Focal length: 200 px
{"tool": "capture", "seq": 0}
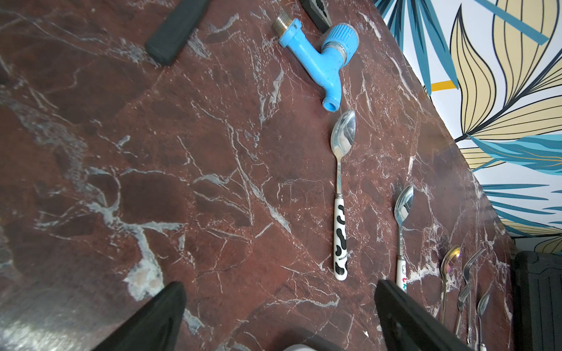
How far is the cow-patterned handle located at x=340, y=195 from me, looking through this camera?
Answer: Maybe 23.6 cm.
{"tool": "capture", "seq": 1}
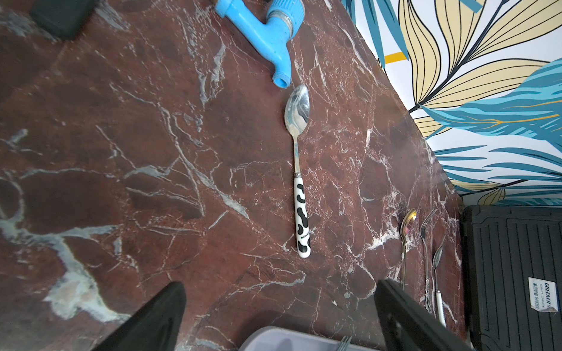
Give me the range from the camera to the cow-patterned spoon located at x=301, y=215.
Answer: I'd estimate 22.2 cm.
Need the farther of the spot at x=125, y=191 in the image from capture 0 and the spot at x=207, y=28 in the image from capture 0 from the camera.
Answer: the spot at x=207, y=28 in the image from capture 0
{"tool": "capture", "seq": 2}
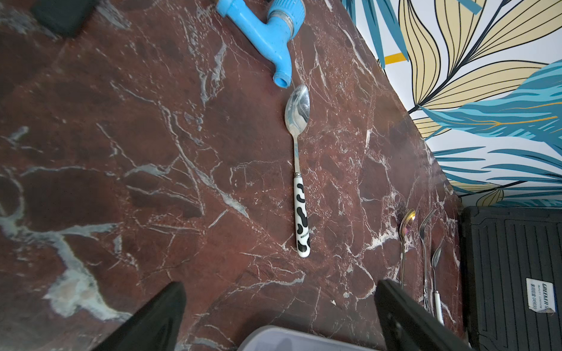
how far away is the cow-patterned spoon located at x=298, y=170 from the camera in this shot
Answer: Looks like 23.5 cm.
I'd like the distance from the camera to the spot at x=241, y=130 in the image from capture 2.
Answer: The spot at x=241, y=130 in the image from capture 2 sits about 20.0 cm away.
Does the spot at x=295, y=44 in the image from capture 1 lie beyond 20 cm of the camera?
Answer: Yes.
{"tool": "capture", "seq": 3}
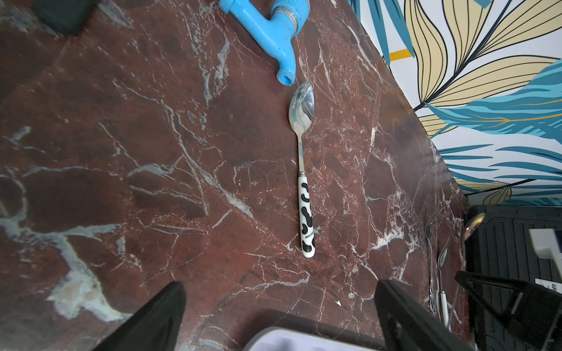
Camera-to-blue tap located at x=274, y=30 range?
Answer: 20.2 cm from the camera.
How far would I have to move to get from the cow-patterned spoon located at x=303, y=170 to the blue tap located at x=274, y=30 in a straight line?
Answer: roughly 13.9 cm
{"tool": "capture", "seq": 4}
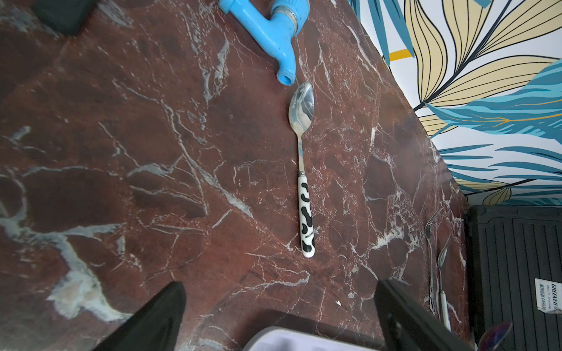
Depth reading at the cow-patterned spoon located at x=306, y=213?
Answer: About 21.9 cm from the camera.
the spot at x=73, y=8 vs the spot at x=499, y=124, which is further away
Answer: It would be the spot at x=499, y=124.
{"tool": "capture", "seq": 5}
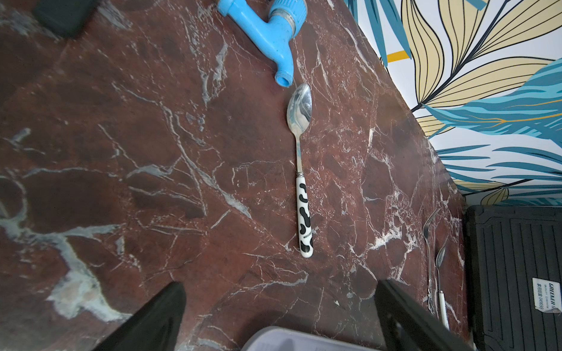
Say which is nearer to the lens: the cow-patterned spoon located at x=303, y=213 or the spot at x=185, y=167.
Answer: The spot at x=185, y=167 is closest.
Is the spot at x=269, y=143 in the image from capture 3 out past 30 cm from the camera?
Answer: No.
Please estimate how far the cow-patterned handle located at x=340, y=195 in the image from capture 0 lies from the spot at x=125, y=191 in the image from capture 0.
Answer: About 20.2 cm apart.
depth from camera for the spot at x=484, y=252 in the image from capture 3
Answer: Roughly 55.7 cm from the viewpoint.
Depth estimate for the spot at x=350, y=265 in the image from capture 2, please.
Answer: Somewhere near 28.5 cm.
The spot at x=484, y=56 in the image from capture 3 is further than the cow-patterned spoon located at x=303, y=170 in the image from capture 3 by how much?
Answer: 13.4 cm, approximately.
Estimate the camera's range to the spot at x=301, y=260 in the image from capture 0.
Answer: 20.6 cm, roughly.
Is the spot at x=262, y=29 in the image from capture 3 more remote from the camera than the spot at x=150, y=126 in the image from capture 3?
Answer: Yes.
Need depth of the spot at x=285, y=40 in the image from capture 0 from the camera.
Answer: Roughly 20.5 cm from the viewpoint.
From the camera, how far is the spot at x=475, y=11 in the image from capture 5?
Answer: The camera is 31.9 cm from the spot at x=475, y=11 in the image from capture 5.
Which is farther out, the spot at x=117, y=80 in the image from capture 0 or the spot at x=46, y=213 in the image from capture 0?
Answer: The spot at x=117, y=80 in the image from capture 0 is deeper.
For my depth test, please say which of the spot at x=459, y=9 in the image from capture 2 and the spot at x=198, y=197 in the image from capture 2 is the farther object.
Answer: The spot at x=459, y=9 in the image from capture 2 is the farther one.
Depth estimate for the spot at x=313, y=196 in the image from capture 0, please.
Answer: That's 22.4 cm.
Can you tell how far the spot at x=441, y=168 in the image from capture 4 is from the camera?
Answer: Looks like 54.1 cm.
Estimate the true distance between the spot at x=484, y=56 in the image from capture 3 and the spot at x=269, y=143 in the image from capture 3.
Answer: I get 44.3 cm.
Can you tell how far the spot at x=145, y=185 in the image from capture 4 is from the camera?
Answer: The spot at x=145, y=185 in the image from capture 4 sits about 14.5 cm away.
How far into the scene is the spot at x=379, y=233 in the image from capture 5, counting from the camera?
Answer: I'd say 33.0 cm.
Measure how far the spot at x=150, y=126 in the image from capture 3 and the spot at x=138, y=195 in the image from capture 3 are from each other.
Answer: 4.9 cm
